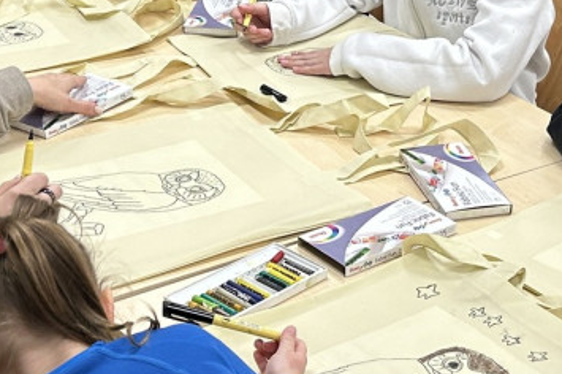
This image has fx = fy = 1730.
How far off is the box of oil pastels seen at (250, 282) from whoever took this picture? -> Maybe 1.80 m.
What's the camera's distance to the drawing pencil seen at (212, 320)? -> The camera is 1.75 m from the drawing pencil seen at (212, 320).
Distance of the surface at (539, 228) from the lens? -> 1.88 m.
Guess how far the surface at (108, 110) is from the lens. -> Close to 2.13 m.
